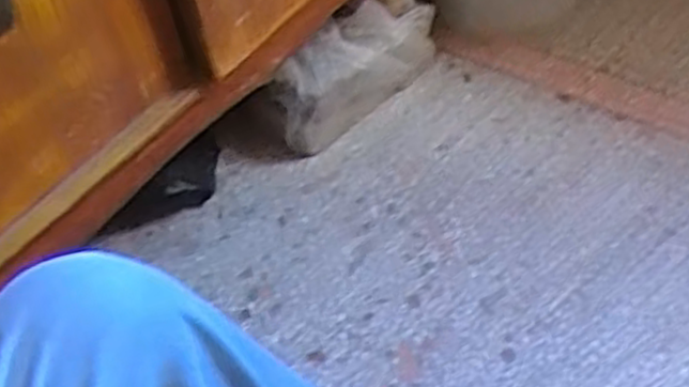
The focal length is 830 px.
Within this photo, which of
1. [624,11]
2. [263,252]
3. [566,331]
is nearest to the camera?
[566,331]

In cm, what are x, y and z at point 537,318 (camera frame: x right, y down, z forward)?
(20.4, 13.1, 86.5)

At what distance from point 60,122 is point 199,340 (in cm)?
33.4

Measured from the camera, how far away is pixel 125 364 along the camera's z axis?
38.0 cm

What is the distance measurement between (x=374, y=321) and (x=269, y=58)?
0.990 ft

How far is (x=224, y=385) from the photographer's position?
44.2 cm

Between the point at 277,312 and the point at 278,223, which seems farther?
the point at 278,223

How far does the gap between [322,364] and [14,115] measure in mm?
389

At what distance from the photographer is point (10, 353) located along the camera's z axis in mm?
366

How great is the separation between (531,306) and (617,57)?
454 millimetres

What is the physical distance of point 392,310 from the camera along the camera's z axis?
2.918 ft

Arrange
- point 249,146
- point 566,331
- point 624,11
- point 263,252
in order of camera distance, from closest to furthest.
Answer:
point 566,331
point 263,252
point 249,146
point 624,11

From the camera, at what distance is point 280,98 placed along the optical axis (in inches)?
41.56

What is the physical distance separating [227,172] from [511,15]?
0.46m

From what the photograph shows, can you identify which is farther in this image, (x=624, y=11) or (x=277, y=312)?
(x=624, y=11)

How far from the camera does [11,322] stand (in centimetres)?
38.0

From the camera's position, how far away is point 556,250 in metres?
0.92

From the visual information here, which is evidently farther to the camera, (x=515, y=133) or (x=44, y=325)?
(x=515, y=133)

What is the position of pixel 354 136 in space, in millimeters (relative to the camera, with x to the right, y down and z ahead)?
(14, -75, 1079)

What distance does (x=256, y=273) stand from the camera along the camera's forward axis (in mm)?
941

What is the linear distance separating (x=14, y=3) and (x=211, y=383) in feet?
1.16

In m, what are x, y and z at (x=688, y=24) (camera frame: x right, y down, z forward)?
(0.504, -0.248, 1.184)

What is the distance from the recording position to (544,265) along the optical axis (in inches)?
35.88
